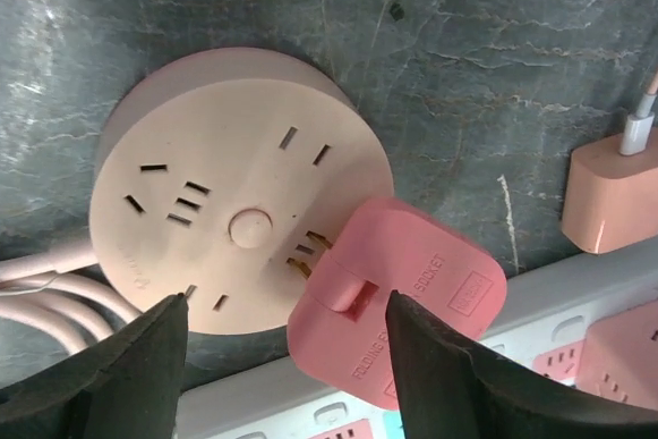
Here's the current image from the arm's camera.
**Suppose we store range-from-camera for the white power strip seen at (274,429) and the red-pink plug seen at (398,252). Which gets the minimum of the two ranges, the white power strip seen at (274,429) or the red-pink plug seen at (398,252)?**
the red-pink plug

**If a robot sorting these two by position mixed up its rule and ordered them left-to-right instead of right-to-left, which comes first, the red-pink plug seen at (398,252) or the white power strip seen at (274,429)?**
the white power strip

**If a person looks straight into the lens, is the white power strip seen at (274,429) on their right side relative to the red-pink plug seen at (398,252)?**
yes

